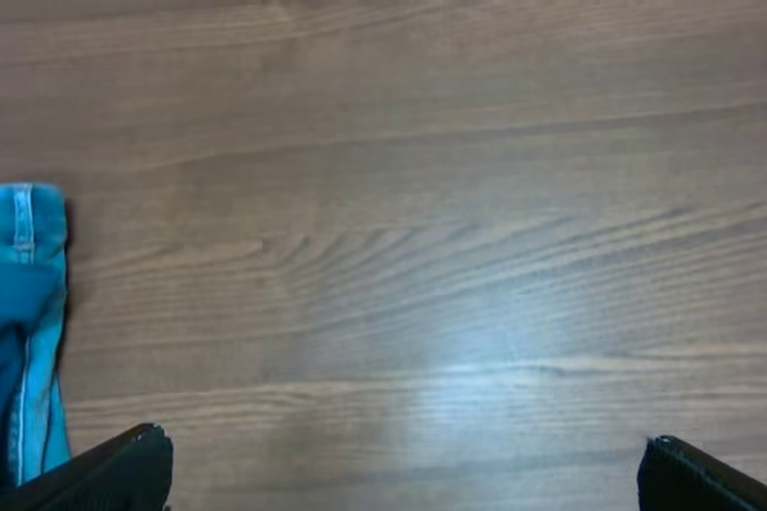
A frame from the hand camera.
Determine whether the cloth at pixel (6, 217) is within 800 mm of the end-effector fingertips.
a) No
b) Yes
b) Yes

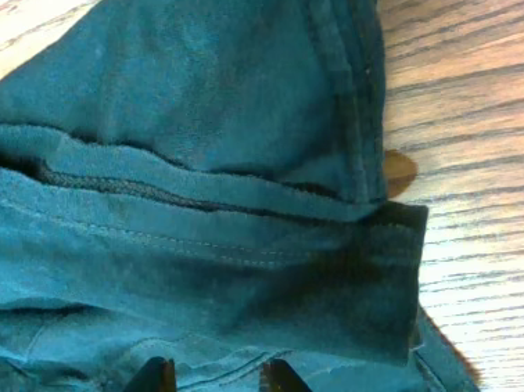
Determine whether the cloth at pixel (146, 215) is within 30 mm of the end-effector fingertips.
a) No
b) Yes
a) No

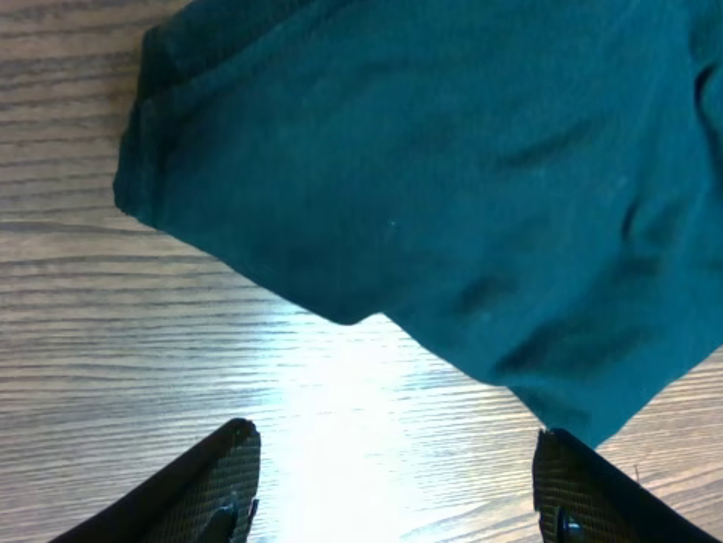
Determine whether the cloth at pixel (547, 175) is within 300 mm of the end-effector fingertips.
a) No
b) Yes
b) Yes

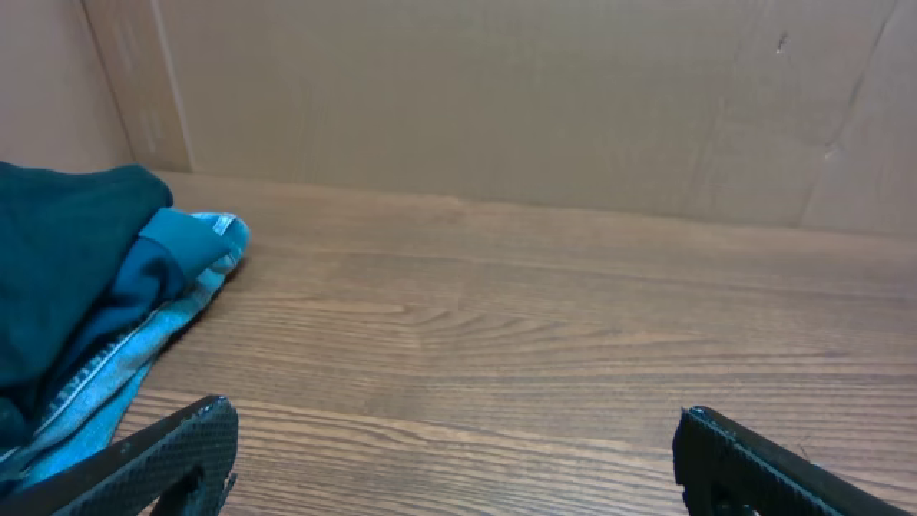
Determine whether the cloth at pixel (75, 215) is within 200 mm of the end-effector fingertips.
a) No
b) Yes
a) No

